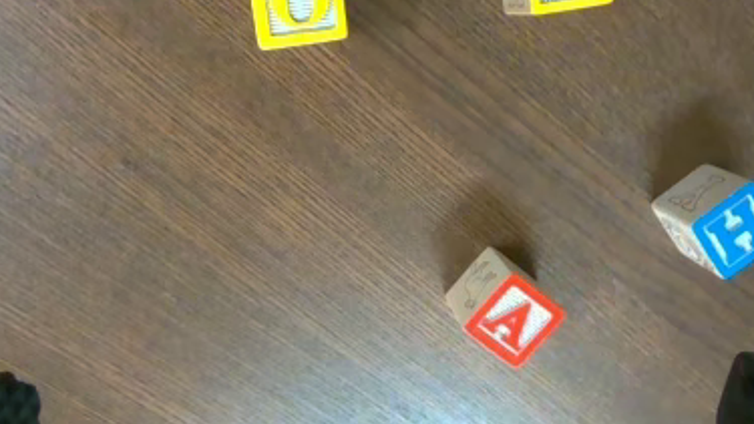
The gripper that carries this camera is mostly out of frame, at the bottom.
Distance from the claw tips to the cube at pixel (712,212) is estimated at 8.2 inches.
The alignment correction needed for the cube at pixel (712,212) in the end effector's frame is 5.4 inches to the right and 2.0 inches down.
